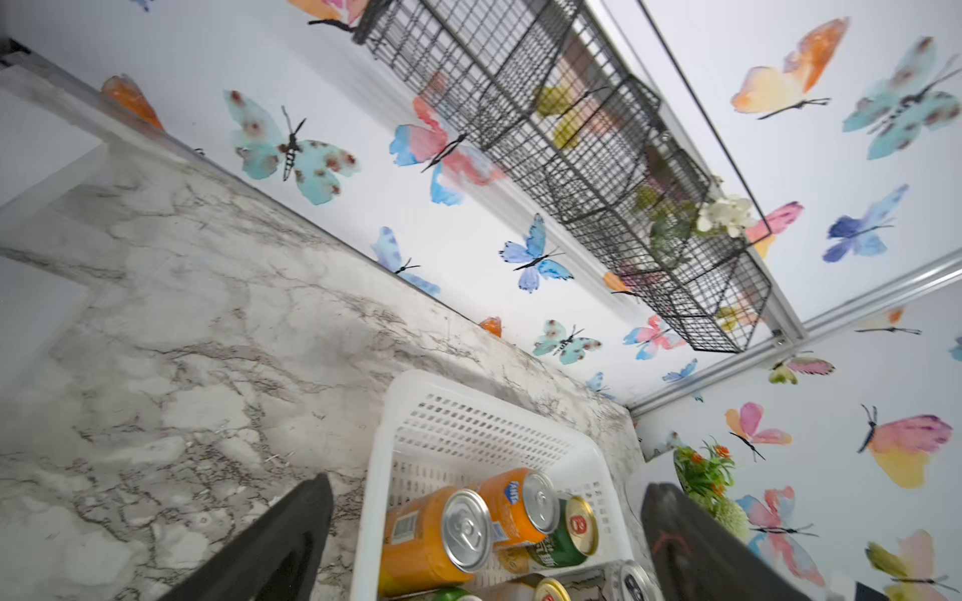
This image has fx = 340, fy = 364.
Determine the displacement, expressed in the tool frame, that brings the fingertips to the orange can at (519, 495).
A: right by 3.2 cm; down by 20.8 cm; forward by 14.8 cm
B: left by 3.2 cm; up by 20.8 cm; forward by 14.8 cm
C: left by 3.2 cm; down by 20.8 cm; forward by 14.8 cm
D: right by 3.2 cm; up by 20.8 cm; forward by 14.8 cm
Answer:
A
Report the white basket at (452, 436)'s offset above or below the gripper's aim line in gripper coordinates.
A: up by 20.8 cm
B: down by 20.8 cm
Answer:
B
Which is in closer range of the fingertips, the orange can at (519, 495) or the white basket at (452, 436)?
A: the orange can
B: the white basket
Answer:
A
